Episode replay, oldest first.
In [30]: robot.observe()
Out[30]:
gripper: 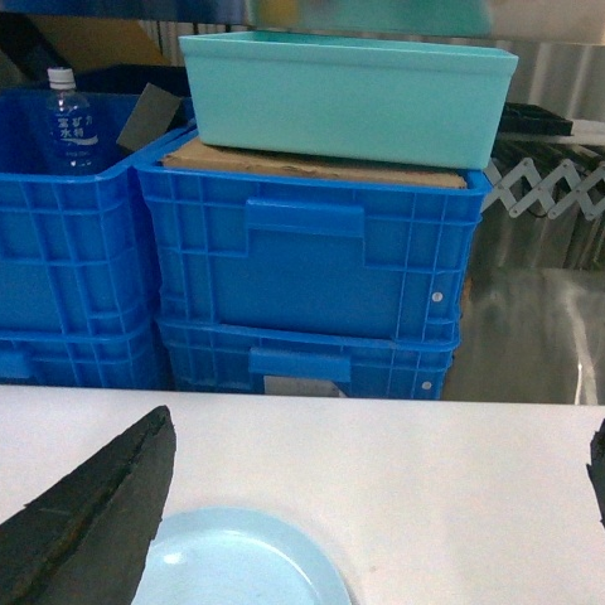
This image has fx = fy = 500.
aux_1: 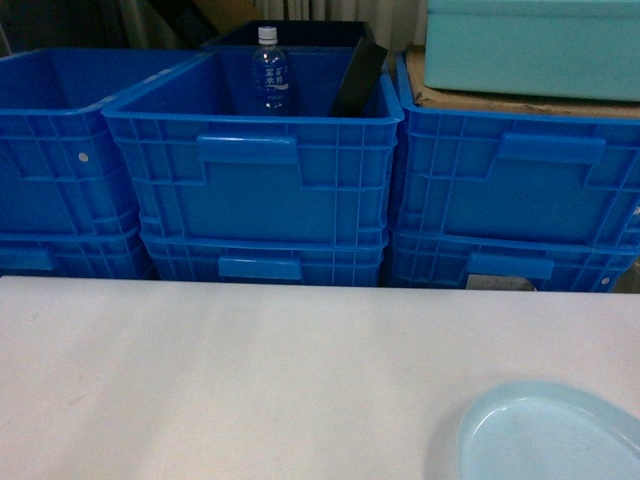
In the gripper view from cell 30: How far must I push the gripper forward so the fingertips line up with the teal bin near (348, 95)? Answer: 433 mm
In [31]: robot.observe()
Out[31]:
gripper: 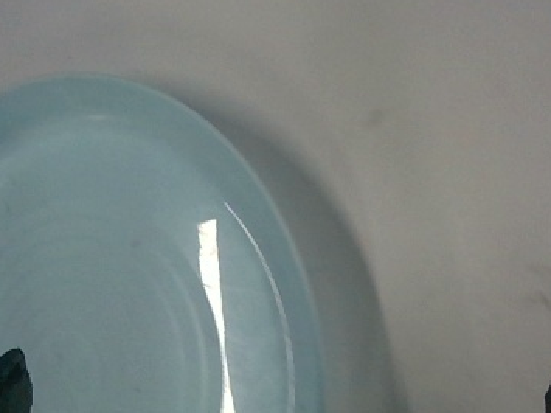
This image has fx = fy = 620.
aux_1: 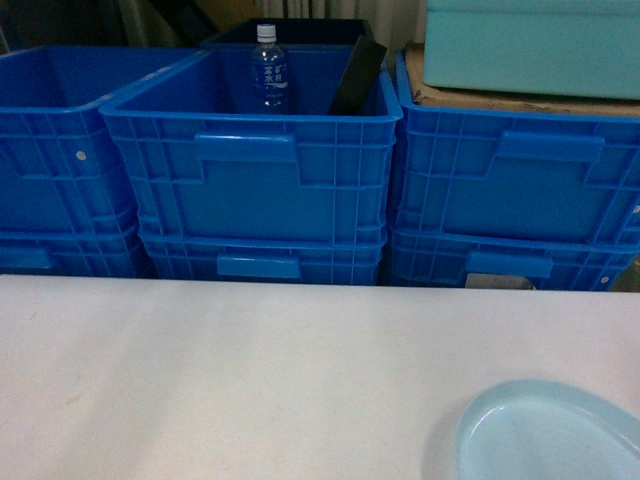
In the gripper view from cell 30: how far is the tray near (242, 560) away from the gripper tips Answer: 286 mm
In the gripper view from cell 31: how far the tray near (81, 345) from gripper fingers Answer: 105 mm
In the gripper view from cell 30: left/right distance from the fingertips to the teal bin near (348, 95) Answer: 4 mm left
